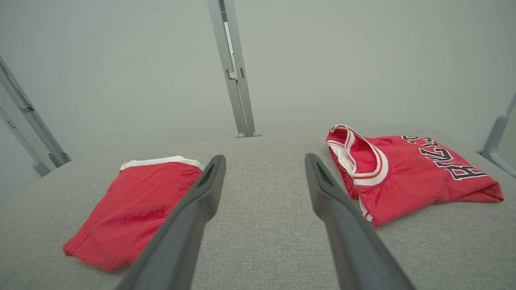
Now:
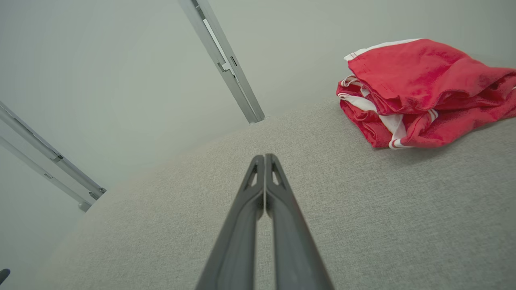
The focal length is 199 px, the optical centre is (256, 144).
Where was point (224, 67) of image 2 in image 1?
[231, 75]
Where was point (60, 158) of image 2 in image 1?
[30, 109]
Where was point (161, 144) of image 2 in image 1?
[144, 128]
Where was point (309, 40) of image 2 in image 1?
[315, 77]
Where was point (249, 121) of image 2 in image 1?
[238, 131]
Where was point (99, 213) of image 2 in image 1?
[61, 182]
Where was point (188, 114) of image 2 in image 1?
[181, 107]
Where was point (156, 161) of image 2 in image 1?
[132, 143]
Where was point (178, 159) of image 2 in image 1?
[161, 150]
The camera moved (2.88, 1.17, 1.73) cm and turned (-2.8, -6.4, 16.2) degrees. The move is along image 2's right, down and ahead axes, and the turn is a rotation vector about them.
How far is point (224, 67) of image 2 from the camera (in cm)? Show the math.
Same point in image 1: (231, 75)
Lens distortion: small
Corrected for the turn = (231, 75) rotated by (2.8, 6.4, -16.2) degrees = (233, 72)
Disparity in x = 233 − 224 = 9 px, too small to triangulate
Depth by eye ≈ 71.5 cm
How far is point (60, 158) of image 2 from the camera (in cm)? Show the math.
Same point in image 1: (30, 109)
Lens distortion: too large to triangulate
Depth by eye ≈ 99.1 cm
